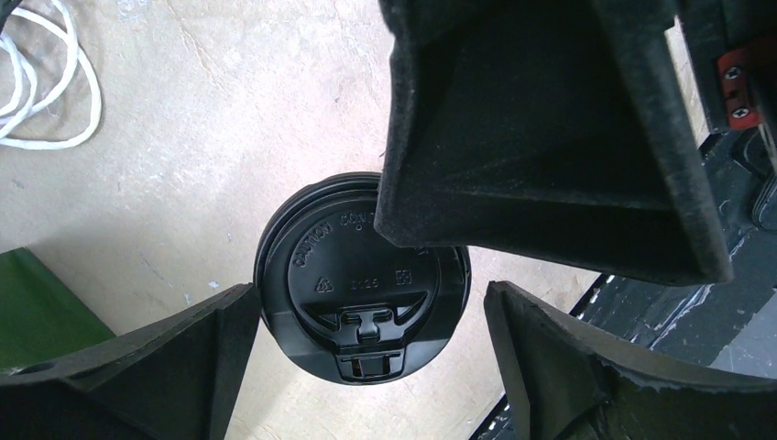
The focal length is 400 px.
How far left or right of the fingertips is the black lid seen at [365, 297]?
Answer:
left by 0.4 cm
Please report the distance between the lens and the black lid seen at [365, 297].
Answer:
15.5 cm
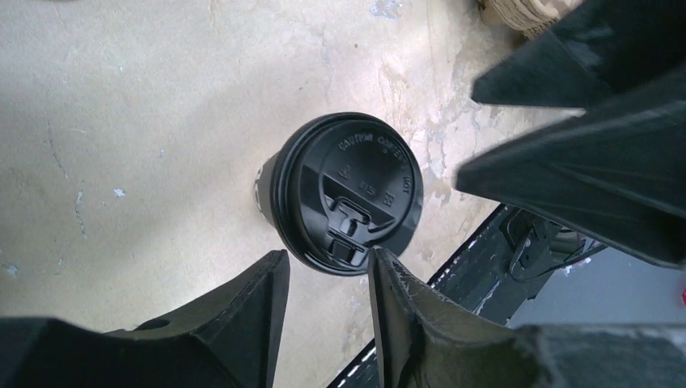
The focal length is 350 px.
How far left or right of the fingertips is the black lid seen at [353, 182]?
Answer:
right by 1.1 cm
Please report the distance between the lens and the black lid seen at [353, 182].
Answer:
18.0 cm
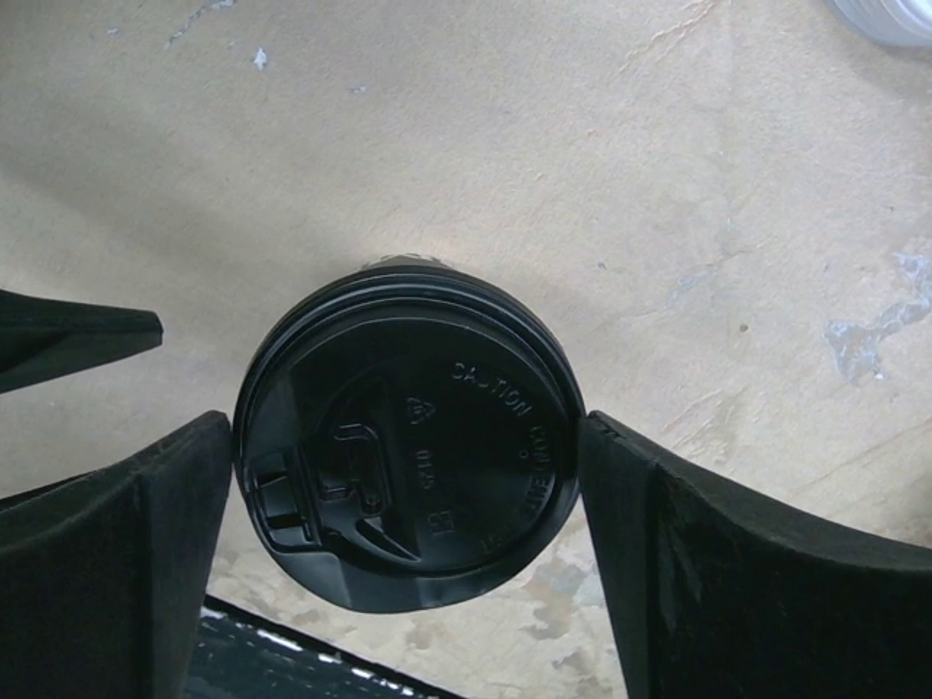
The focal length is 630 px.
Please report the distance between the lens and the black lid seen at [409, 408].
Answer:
14.3 cm
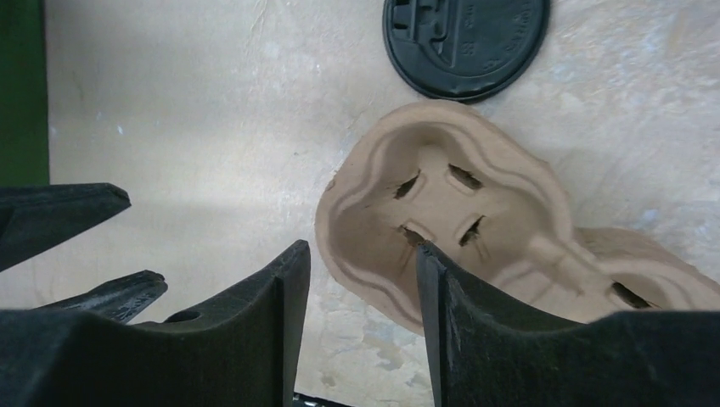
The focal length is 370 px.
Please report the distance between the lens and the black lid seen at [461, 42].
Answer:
19.6 cm
